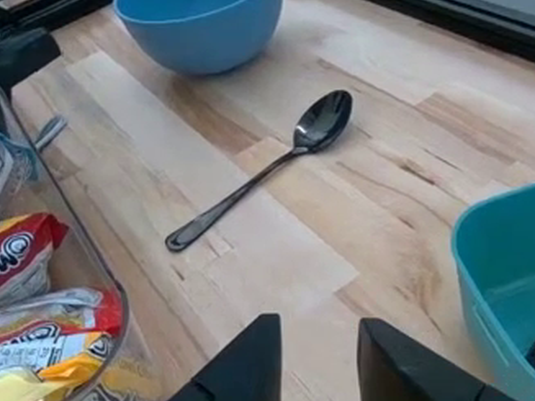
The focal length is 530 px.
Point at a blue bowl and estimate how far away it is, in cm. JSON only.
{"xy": [175, 5], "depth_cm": 50.9}
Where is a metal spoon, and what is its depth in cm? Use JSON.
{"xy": [324, 120], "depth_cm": 37.9}
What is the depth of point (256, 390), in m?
0.072
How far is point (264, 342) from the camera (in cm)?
8.9
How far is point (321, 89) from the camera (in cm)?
43.3
